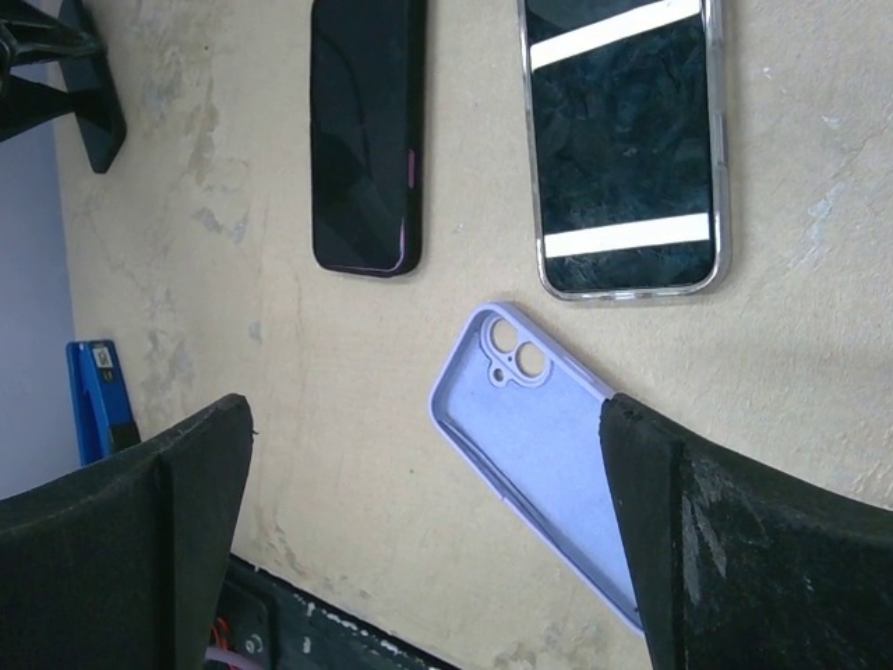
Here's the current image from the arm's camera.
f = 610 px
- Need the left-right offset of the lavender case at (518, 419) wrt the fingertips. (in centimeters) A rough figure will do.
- I'd say 4 cm to the right.
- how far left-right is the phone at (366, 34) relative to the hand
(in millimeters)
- 32 mm to the left to line up with the phone at (366, 34).
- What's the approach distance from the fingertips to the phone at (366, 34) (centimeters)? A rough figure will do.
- It's 23 cm.
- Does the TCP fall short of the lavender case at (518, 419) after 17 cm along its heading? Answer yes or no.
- No
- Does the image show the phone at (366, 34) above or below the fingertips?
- In the image, the phone at (366, 34) is above the fingertips.
